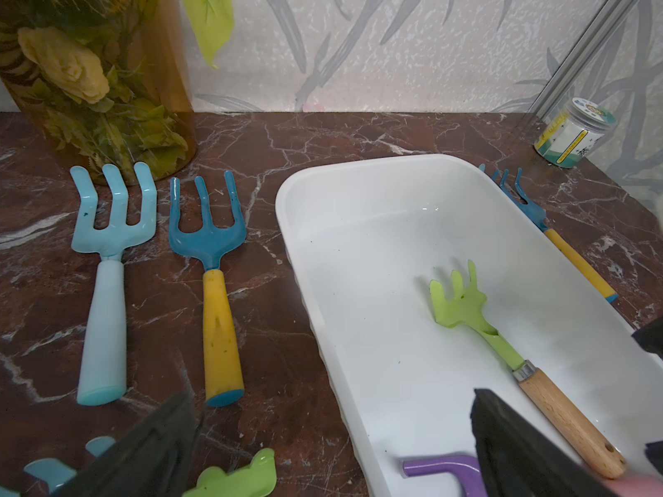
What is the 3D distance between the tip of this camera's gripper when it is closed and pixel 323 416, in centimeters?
13.7

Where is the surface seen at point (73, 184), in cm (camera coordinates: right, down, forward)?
(-26.6, -6.2, 28.8)

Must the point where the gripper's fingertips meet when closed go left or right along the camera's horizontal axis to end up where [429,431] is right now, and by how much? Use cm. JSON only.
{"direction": "right", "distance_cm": 7.6}

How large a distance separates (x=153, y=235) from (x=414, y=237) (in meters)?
0.28

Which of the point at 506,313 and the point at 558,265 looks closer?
the point at 558,265

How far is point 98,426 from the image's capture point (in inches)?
7.26

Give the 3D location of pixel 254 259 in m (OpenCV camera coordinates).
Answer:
(-0.077, 0.010, 0.279)

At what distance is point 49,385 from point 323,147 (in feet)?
1.20

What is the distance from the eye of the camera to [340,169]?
27.5 cm

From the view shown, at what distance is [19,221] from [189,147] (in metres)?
0.17

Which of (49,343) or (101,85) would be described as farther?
(101,85)

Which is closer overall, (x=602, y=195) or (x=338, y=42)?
(x=338, y=42)

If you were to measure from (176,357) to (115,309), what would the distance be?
56mm

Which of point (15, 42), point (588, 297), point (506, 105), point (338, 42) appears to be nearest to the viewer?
point (15, 42)

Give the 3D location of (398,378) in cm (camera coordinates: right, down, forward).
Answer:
(5.7, 10.4, 23.7)

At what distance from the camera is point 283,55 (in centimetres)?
41.9

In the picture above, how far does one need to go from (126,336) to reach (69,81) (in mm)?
194

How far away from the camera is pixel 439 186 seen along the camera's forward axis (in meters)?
0.34

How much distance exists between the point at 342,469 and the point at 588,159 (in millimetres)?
709

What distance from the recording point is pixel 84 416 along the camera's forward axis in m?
0.19

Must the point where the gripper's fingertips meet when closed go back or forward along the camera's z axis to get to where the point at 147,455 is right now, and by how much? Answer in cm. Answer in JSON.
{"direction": "back", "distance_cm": 2.4}

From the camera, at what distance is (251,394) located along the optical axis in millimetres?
212

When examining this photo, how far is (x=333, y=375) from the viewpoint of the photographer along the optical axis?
0.16m

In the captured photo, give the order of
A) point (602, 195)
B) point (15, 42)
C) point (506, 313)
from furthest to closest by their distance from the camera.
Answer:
point (602, 195), point (506, 313), point (15, 42)

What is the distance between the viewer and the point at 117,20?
217mm

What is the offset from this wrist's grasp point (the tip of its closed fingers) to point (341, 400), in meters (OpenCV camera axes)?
(0.005, 0.029, 0.060)

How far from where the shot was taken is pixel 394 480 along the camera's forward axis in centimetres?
19.7
